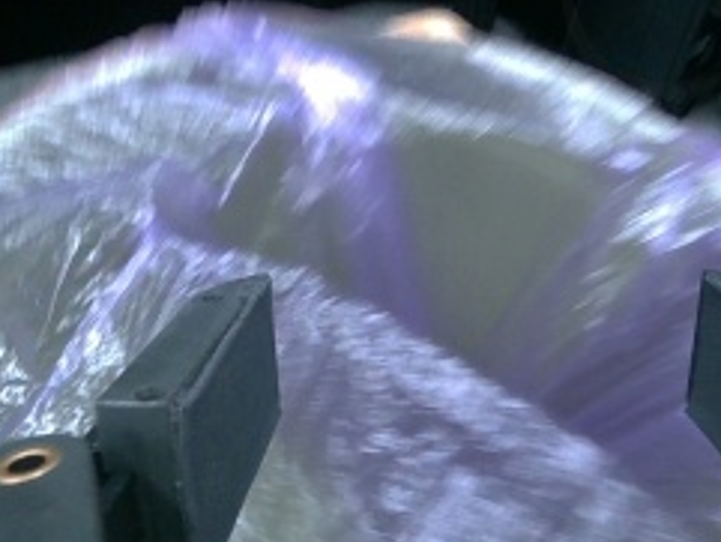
am i right that the spot at pixel 701,67 is further from camera than the spot at pixel 172,115
A. No B. Yes
B
Is the spot at pixel 309,31 farther from the camera than the spot at pixel 569,13, or is it the other way around?
A. the spot at pixel 569,13 B. the spot at pixel 309,31
A
Quick one: depth of the spot at pixel 528,205?
A. 41.9 centimetres B. 22.3 centimetres
B
From the camera's point of view, is the spot at pixel 279,121 more than 50 centimetres away?
A. Yes B. No
B
How far are the spot at pixel 569,13 and the spot at pixel 309,31 from each other?
A. 72.6 centimetres B. 154.1 centimetres C. 34.3 centimetres
B
i need the depth for the spot at pixel 665,327
A. 10.4 centimetres B. 30.9 centimetres C. 53.3 centimetres D. 17.9 centimetres
D
